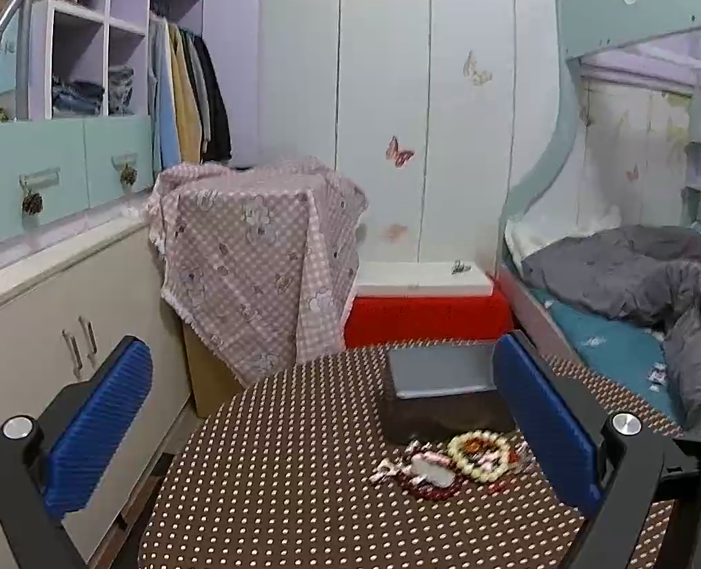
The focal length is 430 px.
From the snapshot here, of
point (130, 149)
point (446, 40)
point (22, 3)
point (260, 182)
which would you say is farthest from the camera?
point (446, 40)

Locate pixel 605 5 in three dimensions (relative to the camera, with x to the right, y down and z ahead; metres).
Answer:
(0.973, -0.964, 1.104)

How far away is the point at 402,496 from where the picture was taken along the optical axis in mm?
357

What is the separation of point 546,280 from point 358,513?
53.70 inches

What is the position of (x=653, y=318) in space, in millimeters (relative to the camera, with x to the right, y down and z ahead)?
(976, 151, 1121)

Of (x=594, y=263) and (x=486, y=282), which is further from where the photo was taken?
(x=486, y=282)

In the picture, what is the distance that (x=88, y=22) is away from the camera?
80.5 centimetres

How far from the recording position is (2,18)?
51.6 centimetres

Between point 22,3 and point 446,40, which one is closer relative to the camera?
point 22,3

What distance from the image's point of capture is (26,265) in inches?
26.79

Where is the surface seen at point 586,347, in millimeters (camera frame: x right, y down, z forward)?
(683, 205, 1100)

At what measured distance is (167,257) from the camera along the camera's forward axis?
3.739 ft

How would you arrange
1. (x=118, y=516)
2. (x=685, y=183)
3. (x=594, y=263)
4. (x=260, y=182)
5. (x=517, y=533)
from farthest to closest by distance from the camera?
(x=685, y=183) → (x=594, y=263) → (x=260, y=182) → (x=118, y=516) → (x=517, y=533)

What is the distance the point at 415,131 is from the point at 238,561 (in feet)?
5.679

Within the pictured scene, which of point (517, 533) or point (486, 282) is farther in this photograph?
point (486, 282)

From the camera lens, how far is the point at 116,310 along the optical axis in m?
0.937

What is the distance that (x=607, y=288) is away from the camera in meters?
1.265

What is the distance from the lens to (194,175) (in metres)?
1.242

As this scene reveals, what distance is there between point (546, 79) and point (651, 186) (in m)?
0.808

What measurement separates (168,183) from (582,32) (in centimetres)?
167.6

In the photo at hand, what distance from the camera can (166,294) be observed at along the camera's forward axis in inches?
45.14

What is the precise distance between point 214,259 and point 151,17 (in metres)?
0.843

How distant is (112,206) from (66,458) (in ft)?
3.784
